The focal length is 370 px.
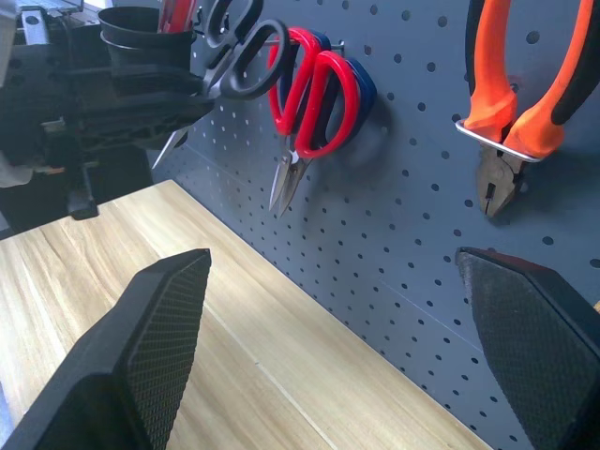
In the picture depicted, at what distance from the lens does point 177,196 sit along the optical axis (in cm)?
59.2

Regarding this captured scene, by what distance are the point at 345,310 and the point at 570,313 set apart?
336mm

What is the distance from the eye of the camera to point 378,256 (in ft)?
1.051

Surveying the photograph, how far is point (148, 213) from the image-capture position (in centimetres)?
55.6

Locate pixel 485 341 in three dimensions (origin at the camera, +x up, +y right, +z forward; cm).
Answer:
(-2.9, 4.7, 9.1)

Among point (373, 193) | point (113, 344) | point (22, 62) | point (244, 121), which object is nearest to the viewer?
point (113, 344)

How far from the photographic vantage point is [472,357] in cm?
28.6

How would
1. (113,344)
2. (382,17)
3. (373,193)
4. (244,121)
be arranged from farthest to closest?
(244,121) → (373,193) → (382,17) → (113,344)

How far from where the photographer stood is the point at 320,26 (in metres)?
0.259

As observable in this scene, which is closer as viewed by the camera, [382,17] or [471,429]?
[382,17]

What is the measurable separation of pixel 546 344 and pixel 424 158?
7.45 inches

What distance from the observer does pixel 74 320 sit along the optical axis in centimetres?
40.3

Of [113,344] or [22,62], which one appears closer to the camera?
[113,344]

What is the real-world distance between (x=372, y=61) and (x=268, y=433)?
305 mm

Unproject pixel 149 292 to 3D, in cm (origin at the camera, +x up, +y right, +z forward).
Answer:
(-1.3, -2.9, 7.2)

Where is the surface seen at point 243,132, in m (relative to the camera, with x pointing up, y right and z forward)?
(0.100, -0.056, 0.399)

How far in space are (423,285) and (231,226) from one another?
0.304 meters

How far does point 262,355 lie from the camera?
0.372m

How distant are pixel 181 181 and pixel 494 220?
1.615ft

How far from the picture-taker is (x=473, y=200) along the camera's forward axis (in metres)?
0.227

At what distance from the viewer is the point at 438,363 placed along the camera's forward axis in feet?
1.046

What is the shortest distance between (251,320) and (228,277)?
73 millimetres
